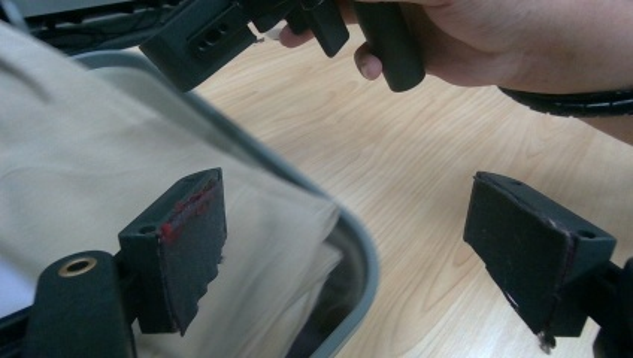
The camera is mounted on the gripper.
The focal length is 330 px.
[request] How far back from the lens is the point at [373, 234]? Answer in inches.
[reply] About 10.3 inches
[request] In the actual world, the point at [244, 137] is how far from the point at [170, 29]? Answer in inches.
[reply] About 3.4 inches
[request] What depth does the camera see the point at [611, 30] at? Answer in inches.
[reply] About 6.1 inches
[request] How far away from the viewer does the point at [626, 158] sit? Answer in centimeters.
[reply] About 36.7 centimeters
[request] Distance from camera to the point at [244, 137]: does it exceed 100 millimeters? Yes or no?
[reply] Yes
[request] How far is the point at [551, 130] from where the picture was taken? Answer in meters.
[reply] About 0.393 meters
